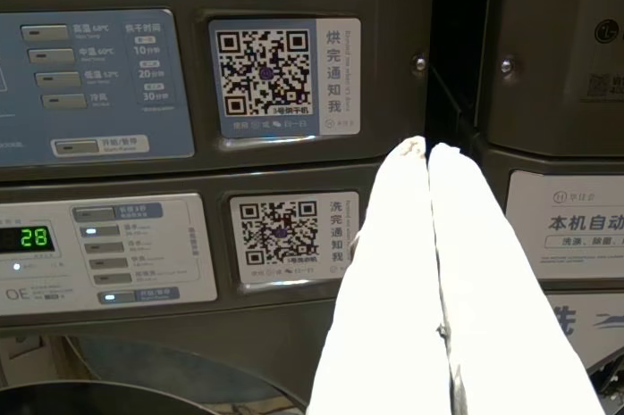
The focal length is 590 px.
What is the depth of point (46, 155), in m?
0.410
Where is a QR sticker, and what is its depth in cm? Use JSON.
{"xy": [263, 54], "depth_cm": 39.9}
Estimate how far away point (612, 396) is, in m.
0.619
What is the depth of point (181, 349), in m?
0.523
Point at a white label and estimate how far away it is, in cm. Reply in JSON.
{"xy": [605, 227], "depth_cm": 49.3}
